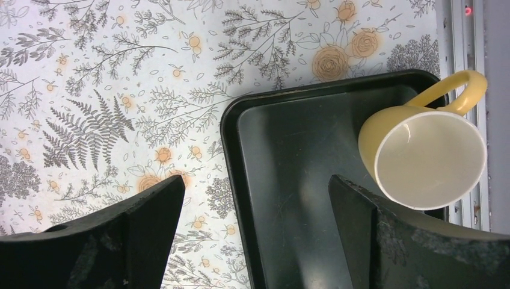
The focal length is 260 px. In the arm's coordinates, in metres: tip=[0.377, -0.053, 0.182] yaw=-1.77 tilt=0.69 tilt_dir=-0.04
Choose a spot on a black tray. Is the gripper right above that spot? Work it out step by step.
Black tray: pixel (291, 127)
Where the gripper would land: (276, 135)
Offset right in the picture ≈ 0.018 m
Offset up in the picture ≈ 0.009 m
Picture right, in the arm's axes = (cos(yaw), sin(yaw)) = (cos(-1.77), sin(-1.77)) = (-0.198, -0.980)
Picture up, in the arm's axes = (-sin(yaw), cos(yaw)) = (0.980, -0.198)
Move = offset right × picture right + offset up × picture up = 0.018 × (-0.198, -0.980) + 0.009 × (0.980, -0.198) = (0.005, -0.019) m
New position = tip + move = (0.377, -0.053) + (0.005, -0.019) = (0.382, -0.072) m
Distance to move = √(0.005² + (-0.019)²) = 0.01965 m
Lined up (within 0.02 m)? 0.01965 < 0.02, so yes
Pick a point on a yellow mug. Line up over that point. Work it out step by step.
Yellow mug: pixel (422, 146)
Where the gripper would land: (276, 135)
Offset right in the picture ≈ 0.147 m
Offset up in the picture ≈ -0.003 m
Picture right, in the arm's axes = (cos(yaw), sin(yaw)) = (cos(-1.77), sin(-1.77)) = (-0.198, -0.980)
Picture up, in the arm's axes = (-sin(yaw), cos(yaw)) = (0.980, -0.198)
Move = offset right × picture right + offset up × picture up = 0.147 × (-0.198, -0.980) + (-0.003) × (0.980, -0.198) = (-0.032, -0.143) m
New position = tip + move = (0.377, -0.053) + (-0.032, -0.143) = (0.345, -0.196) m
Distance to move = √((-0.032)² + (-0.143)²) = 0.147 m
Lined up before moving (within 0.02 m)? 0.147 ≥ 0.02, so no
